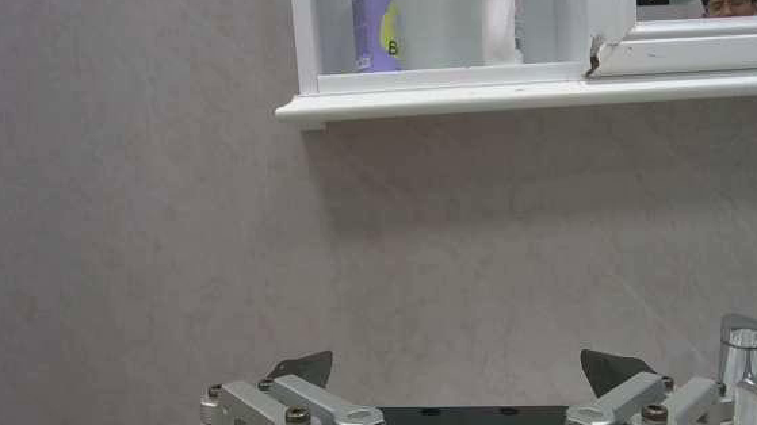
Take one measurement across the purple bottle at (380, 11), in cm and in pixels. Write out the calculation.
Physical span: about 4.3 cm
Edges: (354, 13), (397, 10)
Apparent span = sqrt((397 - 354)^2 + (13 - 10)^2) = 43 px
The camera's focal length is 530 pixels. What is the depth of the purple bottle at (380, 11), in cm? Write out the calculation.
Distance = focal length * physical span / apparent span = 530 * 4.3 / 43 = 53.0 cm
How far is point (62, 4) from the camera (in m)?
0.561
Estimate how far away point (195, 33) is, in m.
0.574
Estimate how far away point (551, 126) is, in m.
0.611
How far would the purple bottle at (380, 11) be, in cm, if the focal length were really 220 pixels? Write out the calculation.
Distance = focal length * physical span / apparent span = 220 * 4.3 / 43 = 22.0 cm
